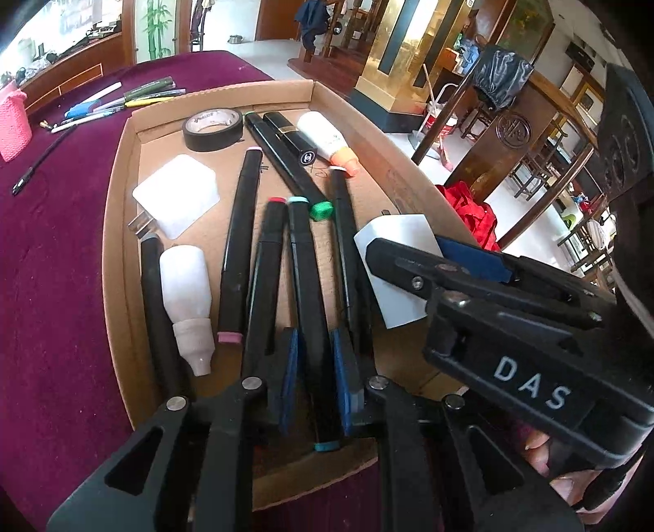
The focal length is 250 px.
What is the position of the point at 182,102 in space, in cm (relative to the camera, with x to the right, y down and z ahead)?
(-13.0, -16.4, 18.4)

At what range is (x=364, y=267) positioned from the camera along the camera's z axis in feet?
0.468

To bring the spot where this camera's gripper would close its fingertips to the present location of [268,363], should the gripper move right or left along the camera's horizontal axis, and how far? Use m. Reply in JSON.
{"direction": "left", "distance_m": 0.018}

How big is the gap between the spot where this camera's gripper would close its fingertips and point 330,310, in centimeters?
1.8

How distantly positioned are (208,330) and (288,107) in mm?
252

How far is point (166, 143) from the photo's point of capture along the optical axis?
0.197 metres

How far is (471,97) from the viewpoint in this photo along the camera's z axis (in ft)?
5.268

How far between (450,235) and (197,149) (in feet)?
0.716

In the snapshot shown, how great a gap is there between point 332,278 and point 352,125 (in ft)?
0.507

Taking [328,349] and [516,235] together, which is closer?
[328,349]

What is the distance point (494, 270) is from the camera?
111 mm

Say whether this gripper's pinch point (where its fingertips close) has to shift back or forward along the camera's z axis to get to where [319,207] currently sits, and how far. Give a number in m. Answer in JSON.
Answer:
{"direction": "forward", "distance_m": 0.031}

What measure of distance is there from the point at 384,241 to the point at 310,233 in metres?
0.049

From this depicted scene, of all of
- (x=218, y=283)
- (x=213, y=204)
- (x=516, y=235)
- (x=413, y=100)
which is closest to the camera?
(x=218, y=283)

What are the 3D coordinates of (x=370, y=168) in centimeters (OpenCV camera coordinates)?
(5.0, -8.8, 20.7)

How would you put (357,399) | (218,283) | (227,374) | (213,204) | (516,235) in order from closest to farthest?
(357,399) < (227,374) < (218,283) < (213,204) < (516,235)

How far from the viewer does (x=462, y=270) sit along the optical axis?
77mm

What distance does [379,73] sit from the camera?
4.968 ft

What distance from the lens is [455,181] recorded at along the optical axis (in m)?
0.604

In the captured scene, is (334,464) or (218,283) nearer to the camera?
(334,464)

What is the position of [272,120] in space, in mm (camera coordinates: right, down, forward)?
(-38, -135, 200)

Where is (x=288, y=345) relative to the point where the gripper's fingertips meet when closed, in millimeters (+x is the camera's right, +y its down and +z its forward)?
(-11, -2, -25)

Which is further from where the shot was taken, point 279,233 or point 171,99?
point 171,99

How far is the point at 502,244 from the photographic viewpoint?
1.852 feet

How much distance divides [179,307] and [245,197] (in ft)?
0.270

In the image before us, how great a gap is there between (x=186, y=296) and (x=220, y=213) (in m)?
0.073

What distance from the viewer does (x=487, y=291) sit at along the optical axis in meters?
0.062
